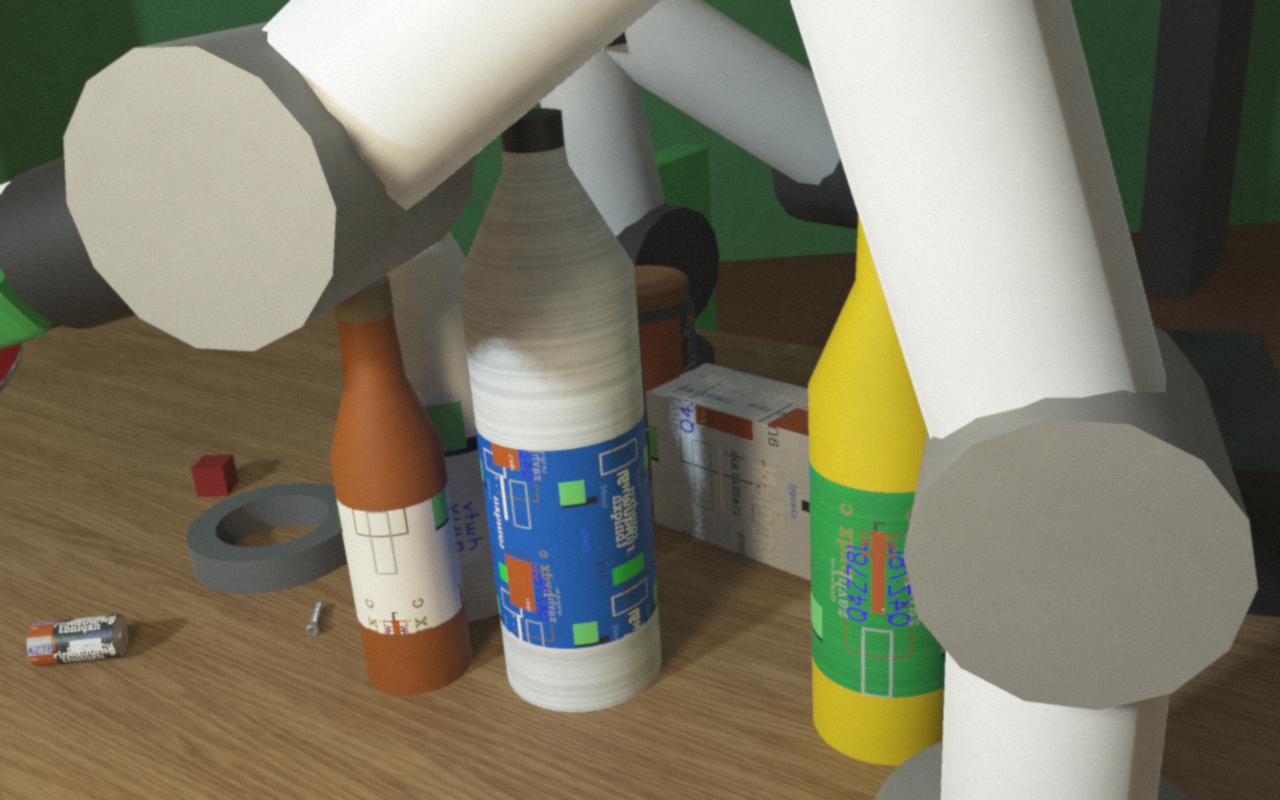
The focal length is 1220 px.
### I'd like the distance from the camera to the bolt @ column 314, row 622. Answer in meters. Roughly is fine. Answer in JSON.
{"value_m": 0.75}

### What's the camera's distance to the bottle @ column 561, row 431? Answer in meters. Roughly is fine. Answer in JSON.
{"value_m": 0.60}

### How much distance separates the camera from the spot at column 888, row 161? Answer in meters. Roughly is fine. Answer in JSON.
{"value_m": 0.38}

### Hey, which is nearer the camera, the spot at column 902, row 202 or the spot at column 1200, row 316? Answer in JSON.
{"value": "spot at column 902, row 202"}

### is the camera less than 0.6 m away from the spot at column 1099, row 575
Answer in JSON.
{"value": true}

